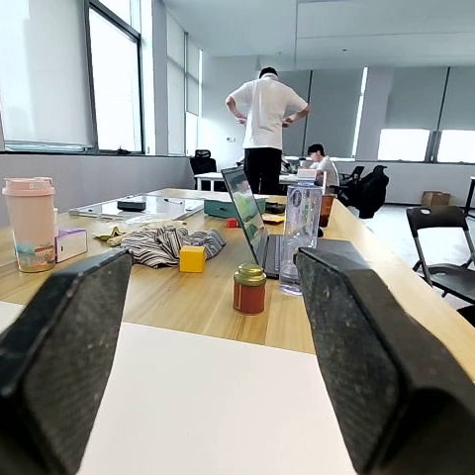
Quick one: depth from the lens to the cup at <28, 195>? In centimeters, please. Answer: 58.0
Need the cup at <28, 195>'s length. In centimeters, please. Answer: 18.5
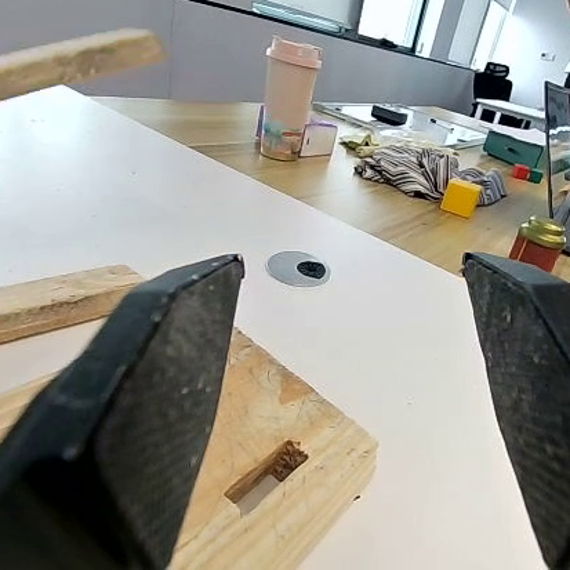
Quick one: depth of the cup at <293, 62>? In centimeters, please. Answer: 65.5
